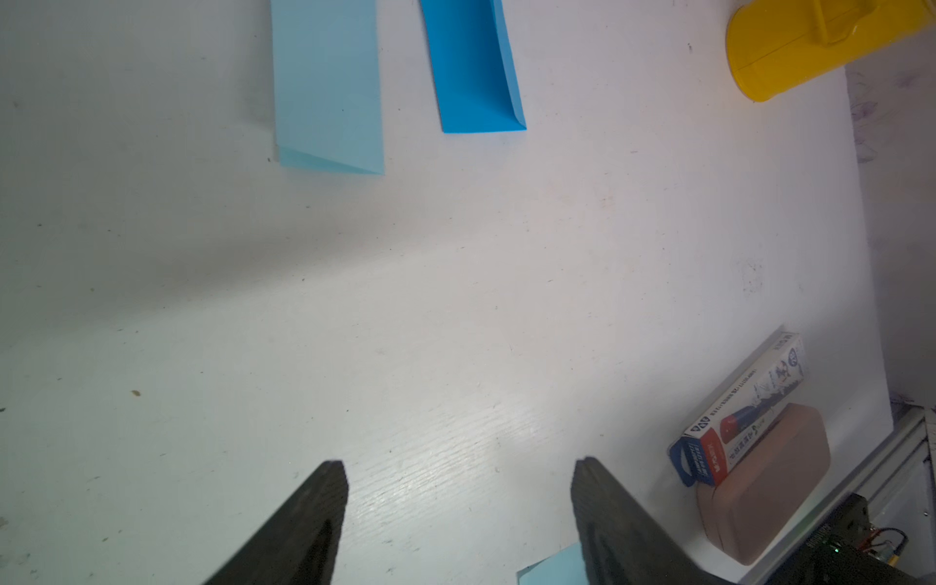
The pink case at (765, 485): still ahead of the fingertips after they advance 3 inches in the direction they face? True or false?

True.

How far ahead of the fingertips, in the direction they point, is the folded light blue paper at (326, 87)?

5.1 inches.

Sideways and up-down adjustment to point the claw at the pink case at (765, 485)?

Right by 10.9 inches, down by 7.8 inches.

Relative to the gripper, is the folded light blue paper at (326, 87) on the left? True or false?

True.

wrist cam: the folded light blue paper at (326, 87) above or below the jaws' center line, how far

Up by 3.9 inches.

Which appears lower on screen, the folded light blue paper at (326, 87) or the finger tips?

The finger tips.

